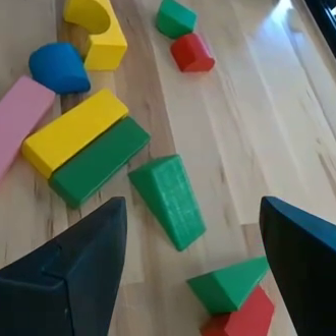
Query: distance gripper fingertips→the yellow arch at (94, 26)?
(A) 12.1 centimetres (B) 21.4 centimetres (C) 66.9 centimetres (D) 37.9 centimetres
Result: B
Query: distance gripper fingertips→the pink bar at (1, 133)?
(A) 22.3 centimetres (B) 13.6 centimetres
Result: B
